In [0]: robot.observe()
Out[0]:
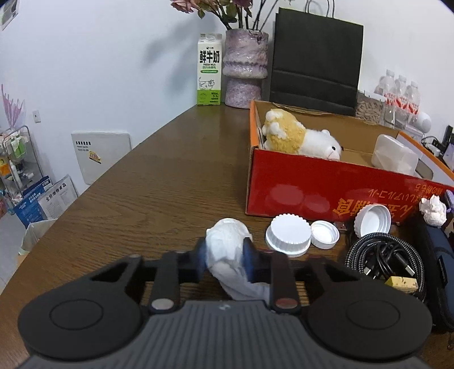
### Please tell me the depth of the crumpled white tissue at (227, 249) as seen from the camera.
approx. 128 millimetres

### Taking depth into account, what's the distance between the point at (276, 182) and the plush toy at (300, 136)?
approx. 135 millimetres

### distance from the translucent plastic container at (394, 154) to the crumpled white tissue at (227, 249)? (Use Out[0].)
approx. 322 millimetres

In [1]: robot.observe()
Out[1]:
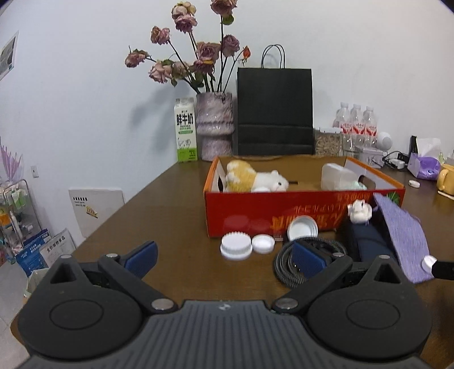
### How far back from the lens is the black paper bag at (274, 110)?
approx. 658 millimetres

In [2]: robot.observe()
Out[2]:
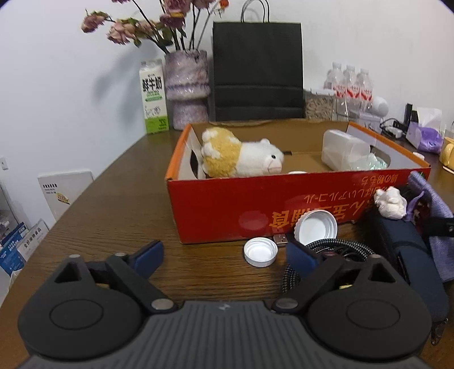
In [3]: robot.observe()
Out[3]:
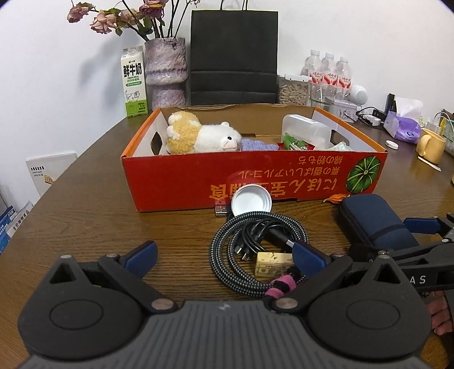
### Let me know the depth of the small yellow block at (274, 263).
approx. 158 millimetres

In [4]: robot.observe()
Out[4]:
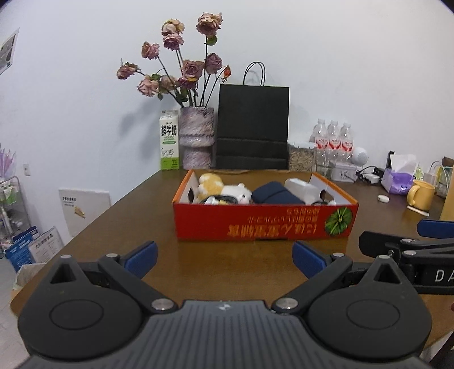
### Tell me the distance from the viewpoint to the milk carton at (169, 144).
approx. 791 millimetres

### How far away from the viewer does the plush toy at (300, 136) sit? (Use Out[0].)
approx. 279 millimetres

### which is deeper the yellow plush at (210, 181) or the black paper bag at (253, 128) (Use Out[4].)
the black paper bag

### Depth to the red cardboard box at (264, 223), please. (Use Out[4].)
approx. 339 millimetres

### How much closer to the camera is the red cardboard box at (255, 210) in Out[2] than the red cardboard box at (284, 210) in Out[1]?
90 millimetres

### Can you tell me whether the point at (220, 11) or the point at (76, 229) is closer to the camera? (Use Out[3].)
the point at (76, 229)

